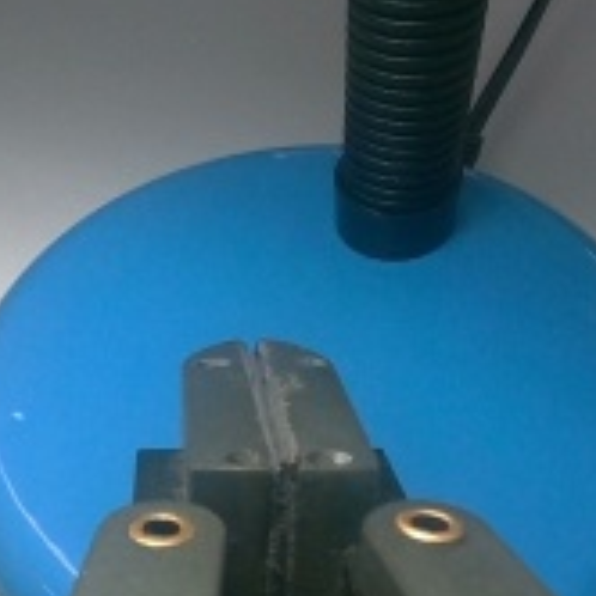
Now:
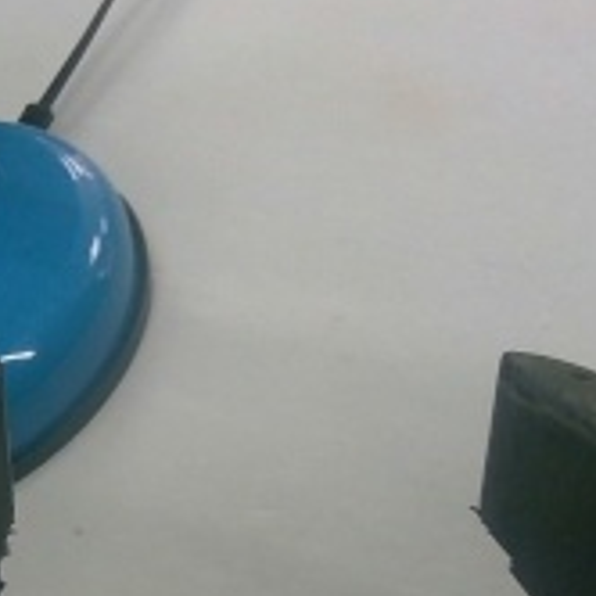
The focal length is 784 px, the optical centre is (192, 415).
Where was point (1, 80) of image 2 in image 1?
hidden
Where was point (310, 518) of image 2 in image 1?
out of view
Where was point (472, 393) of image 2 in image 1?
out of view
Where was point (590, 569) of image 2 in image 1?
on the gripper
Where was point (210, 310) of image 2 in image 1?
out of view
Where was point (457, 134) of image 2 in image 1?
out of view
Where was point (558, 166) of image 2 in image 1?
out of view
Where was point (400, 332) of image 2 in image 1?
out of view
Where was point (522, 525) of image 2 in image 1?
on the gripper
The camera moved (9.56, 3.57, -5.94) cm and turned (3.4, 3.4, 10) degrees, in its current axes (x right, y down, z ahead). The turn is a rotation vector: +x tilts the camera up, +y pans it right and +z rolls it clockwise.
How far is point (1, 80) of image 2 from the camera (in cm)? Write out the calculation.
Match in image 1: hidden, so can't triangulate
Estimated depth ≈ 29.8 cm
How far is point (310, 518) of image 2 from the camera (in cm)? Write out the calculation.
Match in image 1: out of view, so can't triangulate
Estimated depth ≈ 16.7 cm
